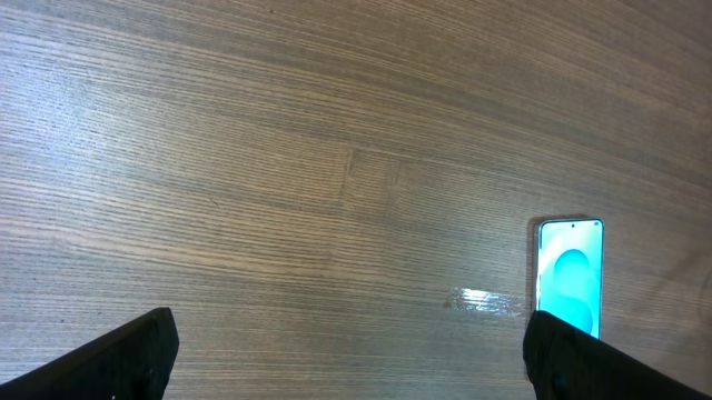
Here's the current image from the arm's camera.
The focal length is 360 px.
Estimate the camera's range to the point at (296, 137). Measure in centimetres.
24.6
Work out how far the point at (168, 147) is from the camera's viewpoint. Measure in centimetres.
22.4
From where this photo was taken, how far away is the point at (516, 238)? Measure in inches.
11.9
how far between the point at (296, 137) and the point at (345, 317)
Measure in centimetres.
13.3
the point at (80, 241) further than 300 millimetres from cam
no
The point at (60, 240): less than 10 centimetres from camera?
no
